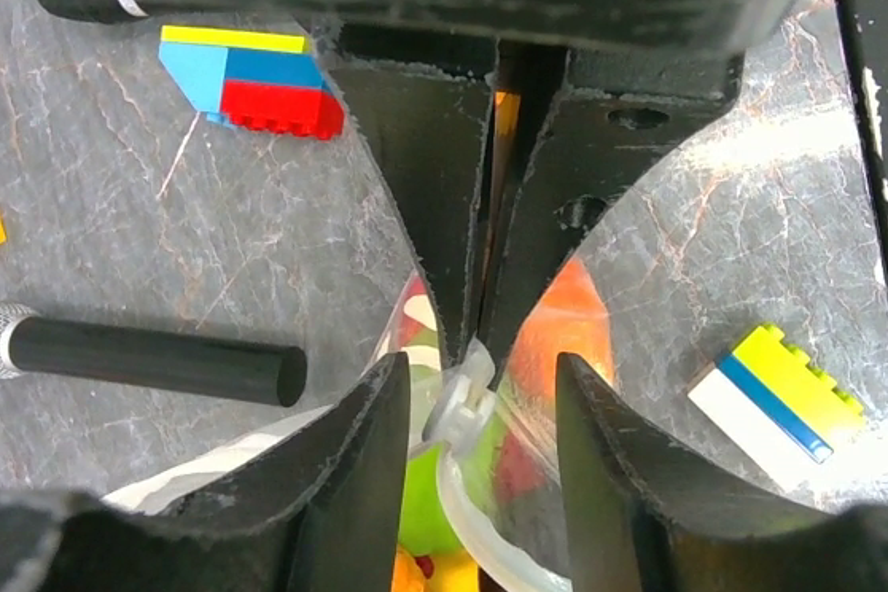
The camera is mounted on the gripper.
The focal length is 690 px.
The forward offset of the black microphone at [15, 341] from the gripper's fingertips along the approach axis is 15.9 cm.
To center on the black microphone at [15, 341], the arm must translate left.
